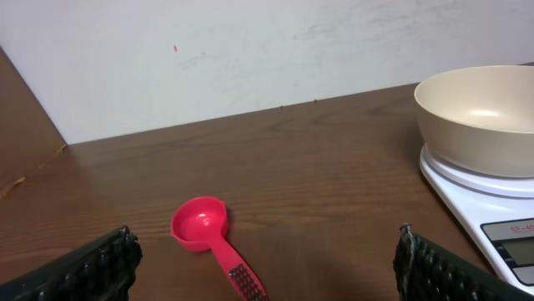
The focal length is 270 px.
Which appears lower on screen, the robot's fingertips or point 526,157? In the 2D image, the robot's fingertips appear lower than point 526,157.
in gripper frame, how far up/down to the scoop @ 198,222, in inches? For the arm to point straight at the scoop @ 198,222, its up/down shift in the gripper's own frame is 6.0 inches down.
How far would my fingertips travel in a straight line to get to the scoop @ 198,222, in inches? Close to 10.1 inches.
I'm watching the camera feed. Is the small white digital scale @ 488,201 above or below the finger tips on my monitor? In the image, the small white digital scale @ 488,201 is above the finger tips.
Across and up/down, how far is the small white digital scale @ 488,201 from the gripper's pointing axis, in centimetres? It's 21.2 centimetres to the right and 8.5 centimetres down.
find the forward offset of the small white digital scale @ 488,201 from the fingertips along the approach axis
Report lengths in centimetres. The small white digital scale @ 488,201: 14.1 centimetres.
